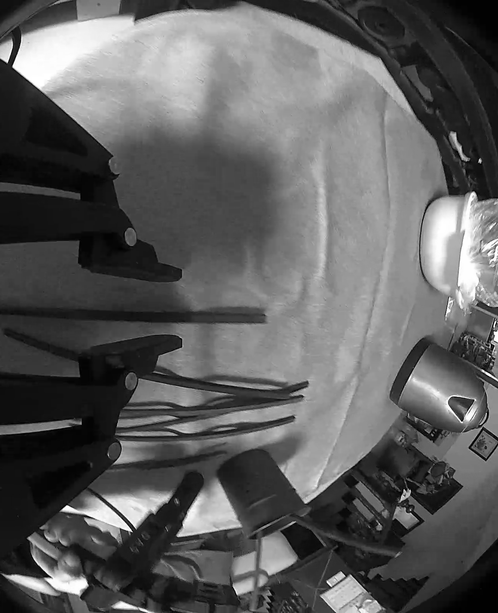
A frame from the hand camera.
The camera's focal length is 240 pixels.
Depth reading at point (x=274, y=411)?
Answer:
The range from the camera to point (x=274, y=411) is 23.6 cm.
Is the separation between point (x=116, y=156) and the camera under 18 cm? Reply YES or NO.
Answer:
YES
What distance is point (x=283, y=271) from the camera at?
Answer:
The picture puts point (x=283, y=271) at a depth of 18.1 cm.
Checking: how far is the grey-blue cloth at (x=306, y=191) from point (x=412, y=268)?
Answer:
distance from the grey-blue cloth at (x=306, y=191) to point (x=412, y=268) is roughly 22.9 cm
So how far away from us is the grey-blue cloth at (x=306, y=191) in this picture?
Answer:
Seen from the camera, the grey-blue cloth at (x=306, y=191) lies at a depth of 16.5 cm.
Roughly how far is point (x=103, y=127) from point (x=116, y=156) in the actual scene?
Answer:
The 3D distance between point (x=103, y=127) and point (x=116, y=156) comes to 2.4 cm.
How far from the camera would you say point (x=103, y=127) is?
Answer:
Judging by eye, point (x=103, y=127) is 9.7 cm from the camera.
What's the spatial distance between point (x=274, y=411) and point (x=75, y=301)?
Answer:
The 3D distance between point (x=274, y=411) and point (x=75, y=301) comes to 21.7 cm.
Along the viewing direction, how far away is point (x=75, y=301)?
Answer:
In camera coordinates, point (x=75, y=301) has a depth of 12.8 cm.
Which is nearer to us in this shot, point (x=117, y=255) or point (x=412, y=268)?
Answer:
Of point (x=117, y=255) and point (x=412, y=268), the lower depth value goes to point (x=117, y=255).
